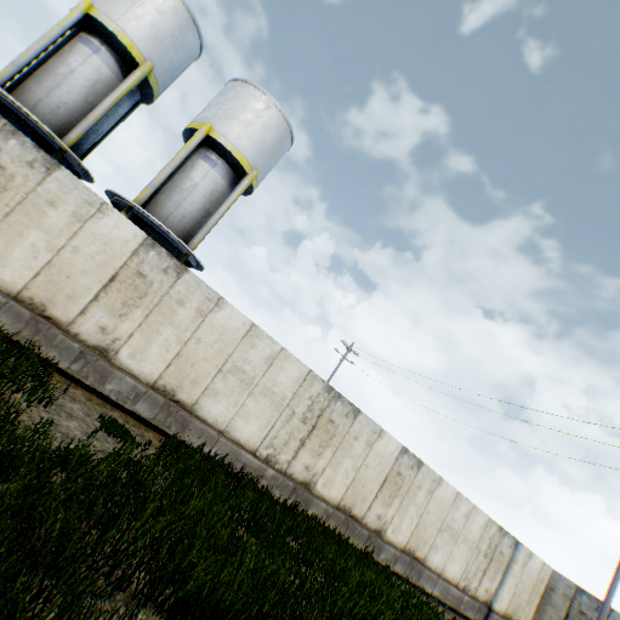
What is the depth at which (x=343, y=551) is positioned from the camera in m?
11.5

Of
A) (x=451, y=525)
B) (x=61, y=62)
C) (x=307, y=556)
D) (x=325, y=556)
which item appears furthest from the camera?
(x=451, y=525)

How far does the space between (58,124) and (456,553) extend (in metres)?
22.2

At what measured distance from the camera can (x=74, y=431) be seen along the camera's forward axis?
6.78 meters

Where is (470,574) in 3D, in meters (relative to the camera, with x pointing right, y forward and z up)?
(6.36, 16.67, -10.52)

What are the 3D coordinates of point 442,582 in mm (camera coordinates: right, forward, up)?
(4992, 15852, -10352)

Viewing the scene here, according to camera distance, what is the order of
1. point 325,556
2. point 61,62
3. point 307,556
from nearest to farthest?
point 307,556 → point 325,556 → point 61,62

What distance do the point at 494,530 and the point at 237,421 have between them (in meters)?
12.9

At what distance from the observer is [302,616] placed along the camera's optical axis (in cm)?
539

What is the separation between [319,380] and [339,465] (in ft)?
9.73

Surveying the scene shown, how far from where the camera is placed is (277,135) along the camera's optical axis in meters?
17.0

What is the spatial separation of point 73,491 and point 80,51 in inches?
611

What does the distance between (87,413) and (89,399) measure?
90 centimetres

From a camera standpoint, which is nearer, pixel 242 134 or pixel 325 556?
pixel 325 556

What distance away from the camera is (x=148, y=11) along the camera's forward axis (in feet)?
45.0

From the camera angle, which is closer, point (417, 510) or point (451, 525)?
point (417, 510)

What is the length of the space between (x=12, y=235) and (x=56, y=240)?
83 centimetres

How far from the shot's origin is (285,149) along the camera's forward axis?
59.7ft

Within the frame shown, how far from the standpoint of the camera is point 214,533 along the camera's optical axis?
20.2 ft

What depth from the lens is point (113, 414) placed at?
356 inches

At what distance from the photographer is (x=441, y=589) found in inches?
624

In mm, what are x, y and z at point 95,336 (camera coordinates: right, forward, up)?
(-5153, 9101, -629)

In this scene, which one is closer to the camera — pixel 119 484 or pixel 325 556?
pixel 119 484
